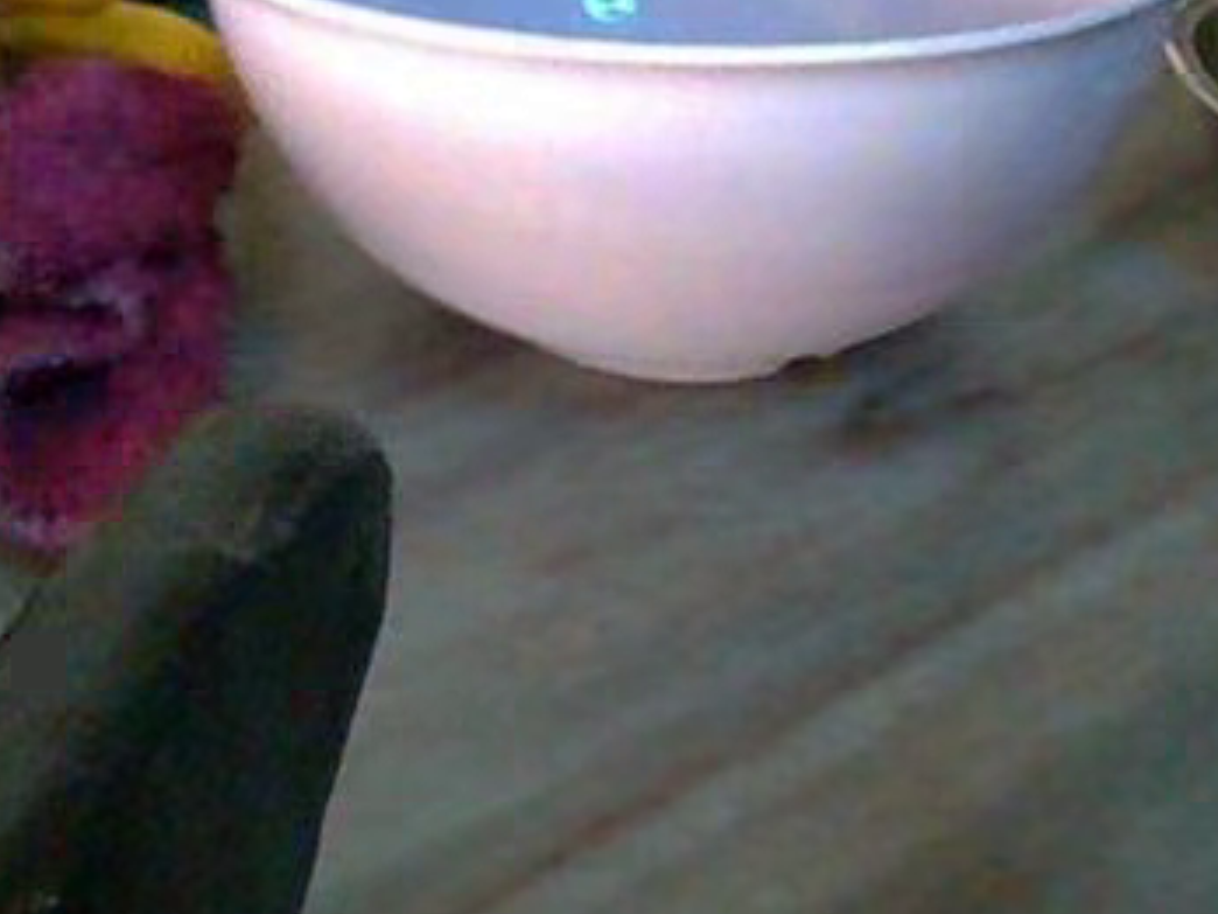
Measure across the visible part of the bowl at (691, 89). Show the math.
Real size ≈ 11.5 cm
Edge pixels: (246, 89), (1142, 89)
Apparent size = 1142 − 246 = 896 px
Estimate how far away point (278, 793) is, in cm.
7.7
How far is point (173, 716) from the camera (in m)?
0.06
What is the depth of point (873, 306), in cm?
18.9
